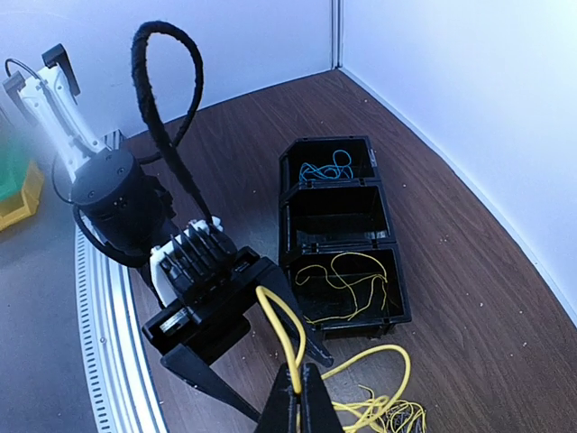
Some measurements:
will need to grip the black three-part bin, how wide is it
About 7.0 inches, judging by the image.
